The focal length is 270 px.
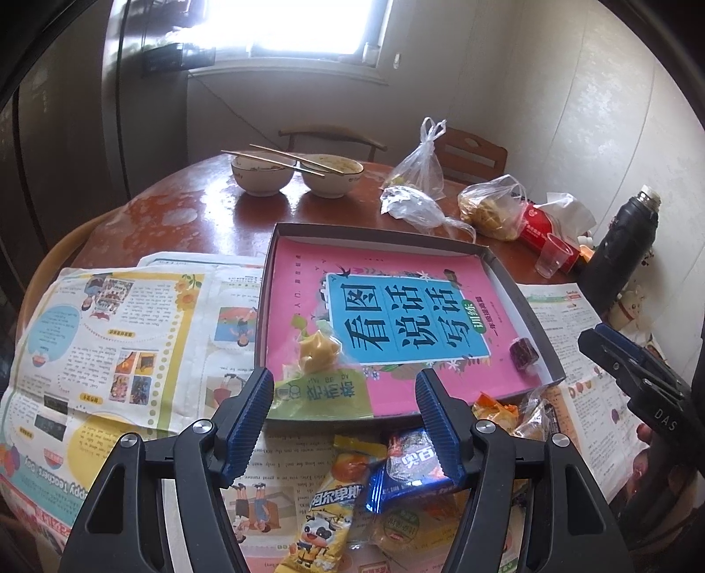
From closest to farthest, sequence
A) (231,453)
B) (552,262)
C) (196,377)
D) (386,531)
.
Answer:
(231,453)
(386,531)
(196,377)
(552,262)

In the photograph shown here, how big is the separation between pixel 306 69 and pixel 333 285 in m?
1.160

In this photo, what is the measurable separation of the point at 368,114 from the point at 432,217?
1002 mm

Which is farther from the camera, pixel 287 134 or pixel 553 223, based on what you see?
pixel 287 134

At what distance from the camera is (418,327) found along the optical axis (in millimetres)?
267

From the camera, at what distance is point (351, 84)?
0.946m

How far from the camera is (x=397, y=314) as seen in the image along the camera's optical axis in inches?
10.83

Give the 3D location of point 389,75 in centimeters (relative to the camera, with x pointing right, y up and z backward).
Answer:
(19.2, 104.5, -91.9)

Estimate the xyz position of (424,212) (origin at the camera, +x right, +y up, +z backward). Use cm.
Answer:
(12.2, 14.1, -39.9)

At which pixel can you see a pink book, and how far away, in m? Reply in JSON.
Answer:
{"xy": [397, 318], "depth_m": 0.272}

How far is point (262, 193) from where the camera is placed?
0.417 m

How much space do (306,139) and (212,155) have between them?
46.2 centimetres

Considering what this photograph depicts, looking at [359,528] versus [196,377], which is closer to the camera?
[359,528]

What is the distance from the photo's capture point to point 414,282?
1.035 feet

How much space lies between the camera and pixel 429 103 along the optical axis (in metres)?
1.036

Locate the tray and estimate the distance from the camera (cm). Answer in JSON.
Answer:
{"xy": [379, 232], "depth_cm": 33.2}

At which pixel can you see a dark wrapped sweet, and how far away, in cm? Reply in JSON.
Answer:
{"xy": [523, 351], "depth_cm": 24.0}

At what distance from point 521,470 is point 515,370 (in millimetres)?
229

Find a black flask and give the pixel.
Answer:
(621, 243)

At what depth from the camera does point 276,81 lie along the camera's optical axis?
87.3cm

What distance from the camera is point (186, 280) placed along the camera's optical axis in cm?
26.4
